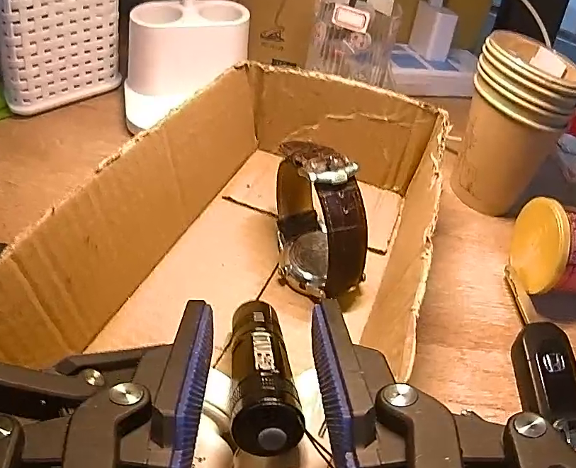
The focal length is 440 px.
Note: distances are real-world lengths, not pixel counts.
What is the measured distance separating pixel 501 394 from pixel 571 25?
2292 millimetres

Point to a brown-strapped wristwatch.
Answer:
(321,223)

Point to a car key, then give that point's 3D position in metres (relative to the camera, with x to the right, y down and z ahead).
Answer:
[551, 372], at (0.132, 0.072, 0.183)

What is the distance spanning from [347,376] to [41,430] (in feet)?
0.210

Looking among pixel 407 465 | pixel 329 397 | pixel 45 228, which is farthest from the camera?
pixel 45 228

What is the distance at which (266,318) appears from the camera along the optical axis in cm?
16.7

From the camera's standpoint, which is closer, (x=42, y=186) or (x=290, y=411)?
(x=290, y=411)

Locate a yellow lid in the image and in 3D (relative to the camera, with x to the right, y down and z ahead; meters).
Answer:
[538,247], at (0.144, 0.010, 0.222)

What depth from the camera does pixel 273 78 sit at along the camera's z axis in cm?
25.3

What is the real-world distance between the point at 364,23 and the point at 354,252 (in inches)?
6.00

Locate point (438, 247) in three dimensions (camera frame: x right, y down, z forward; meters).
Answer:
(0.093, 0.009, 0.257)

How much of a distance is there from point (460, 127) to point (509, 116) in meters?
0.138

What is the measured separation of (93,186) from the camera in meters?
0.161

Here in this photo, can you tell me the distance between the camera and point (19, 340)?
0.137 metres

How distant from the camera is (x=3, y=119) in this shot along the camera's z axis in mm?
277

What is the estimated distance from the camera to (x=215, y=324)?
0.647 ft

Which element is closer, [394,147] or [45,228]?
[45,228]

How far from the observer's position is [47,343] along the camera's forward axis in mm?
151

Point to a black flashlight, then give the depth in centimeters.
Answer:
[268,400], 11.2 centimeters

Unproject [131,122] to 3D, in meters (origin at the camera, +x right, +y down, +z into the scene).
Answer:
(-0.107, -0.076, 0.278)

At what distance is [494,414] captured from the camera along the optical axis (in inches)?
7.22
